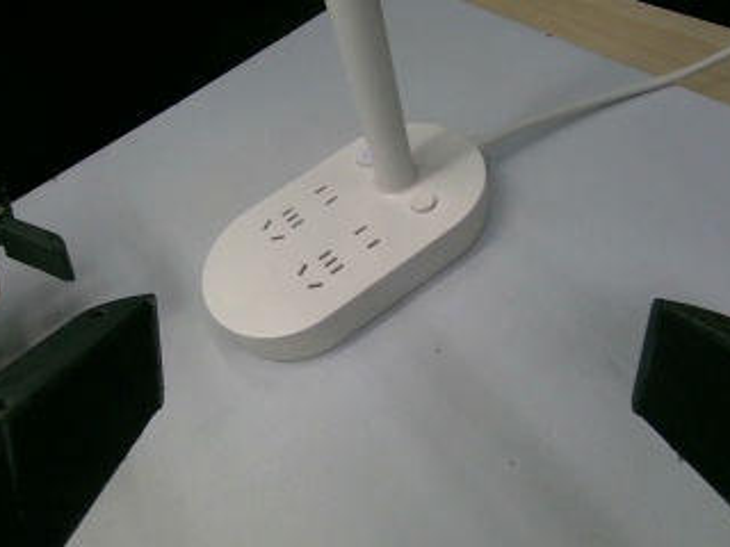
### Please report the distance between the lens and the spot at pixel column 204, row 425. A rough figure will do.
26cm

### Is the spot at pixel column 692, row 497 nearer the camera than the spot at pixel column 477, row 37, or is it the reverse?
The spot at pixel column 692, row 497

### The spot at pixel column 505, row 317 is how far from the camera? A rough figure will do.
26cm

